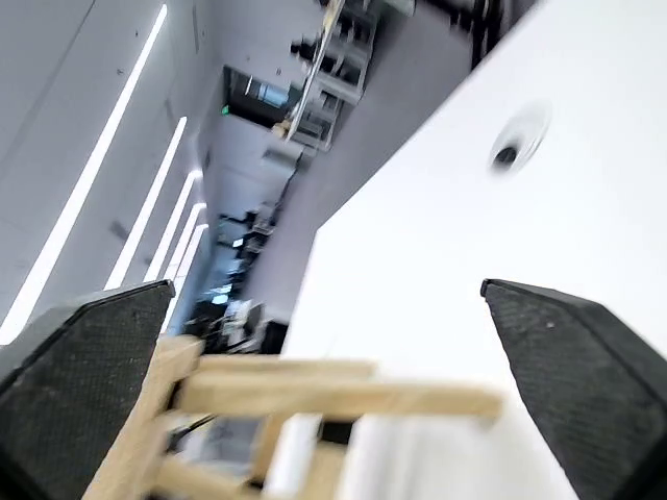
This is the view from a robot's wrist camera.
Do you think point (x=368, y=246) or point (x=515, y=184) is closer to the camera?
point (x=515, y=184)
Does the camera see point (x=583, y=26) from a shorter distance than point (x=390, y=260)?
yes
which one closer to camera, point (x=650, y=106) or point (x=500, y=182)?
point (x=650, y=106)
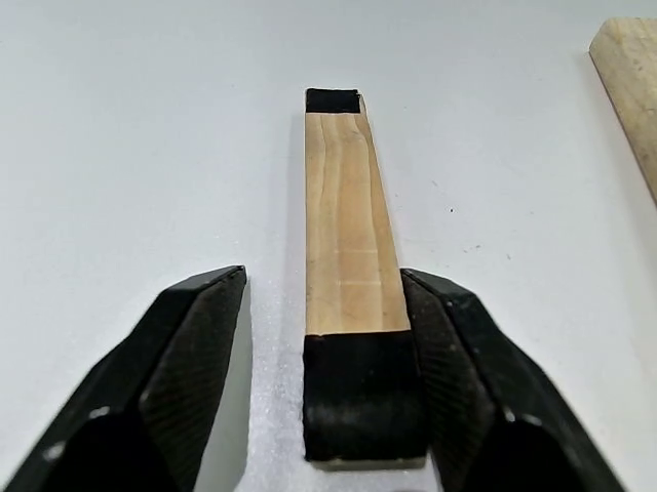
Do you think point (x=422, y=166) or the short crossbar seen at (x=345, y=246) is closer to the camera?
the short crossbar seen at (x=345, y=246)
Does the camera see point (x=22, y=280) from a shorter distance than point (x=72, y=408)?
no
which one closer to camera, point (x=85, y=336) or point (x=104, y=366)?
point (x=104, y=366)
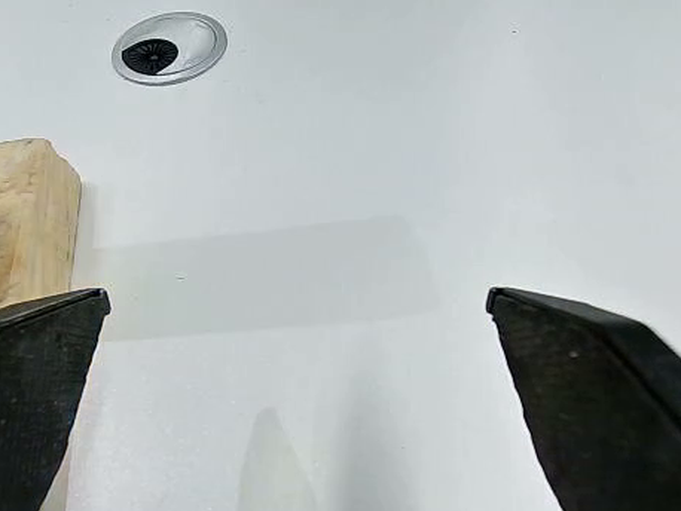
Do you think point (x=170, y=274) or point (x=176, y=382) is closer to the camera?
point (x=176, y=382)
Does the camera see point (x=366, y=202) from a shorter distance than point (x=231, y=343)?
no
